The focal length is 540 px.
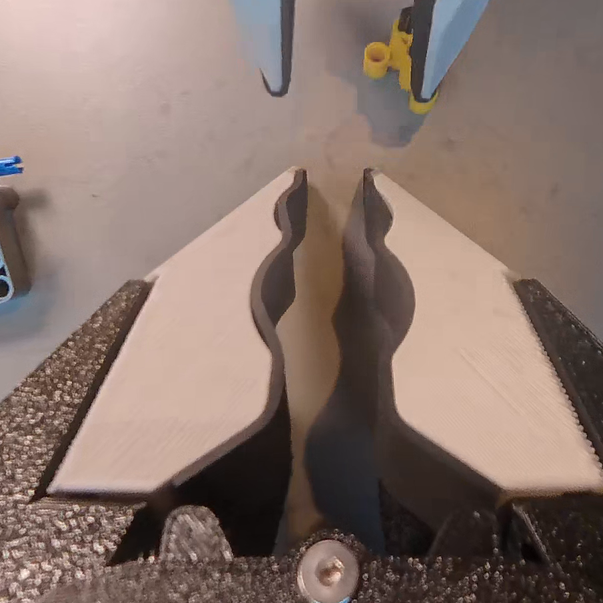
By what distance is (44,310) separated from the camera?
153mm

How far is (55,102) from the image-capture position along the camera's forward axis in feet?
0.525

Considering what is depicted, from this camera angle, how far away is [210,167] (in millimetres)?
155

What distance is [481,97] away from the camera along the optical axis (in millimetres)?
152

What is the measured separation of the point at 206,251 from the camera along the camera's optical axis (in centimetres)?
10.5

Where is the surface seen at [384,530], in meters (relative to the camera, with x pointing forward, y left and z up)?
(0.140, -0.021, -0.055)

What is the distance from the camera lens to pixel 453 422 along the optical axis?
73mm

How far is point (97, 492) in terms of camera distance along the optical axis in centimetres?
6.9

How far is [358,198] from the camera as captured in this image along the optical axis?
0.495ft

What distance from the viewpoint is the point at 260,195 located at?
121 mm

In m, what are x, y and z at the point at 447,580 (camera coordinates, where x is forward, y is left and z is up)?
(0.055, -0.014, -0.026)
